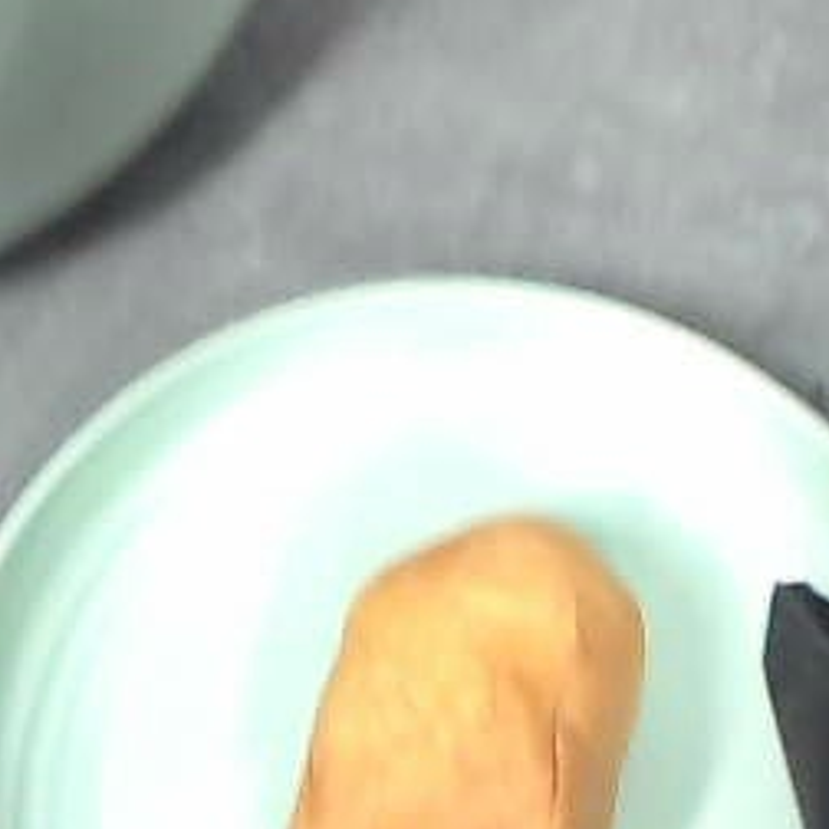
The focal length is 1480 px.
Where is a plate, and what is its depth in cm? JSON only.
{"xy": [133, 666], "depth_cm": 31.0}
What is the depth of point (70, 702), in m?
0.31
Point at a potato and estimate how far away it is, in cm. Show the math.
Location: (481, 695)
Endpoints: (314, 742), (614, 817)
Size in pixels = sqrt((614 - 314)**2 + (817 - 742)**2) = 309 px
Physical size ~ 5.1 cm
Depth = focal length * physical size / size in pixels = 1480 * 5.1 / 309 = 24.4 cm
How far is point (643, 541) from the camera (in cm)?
30.2
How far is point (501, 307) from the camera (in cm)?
30.8
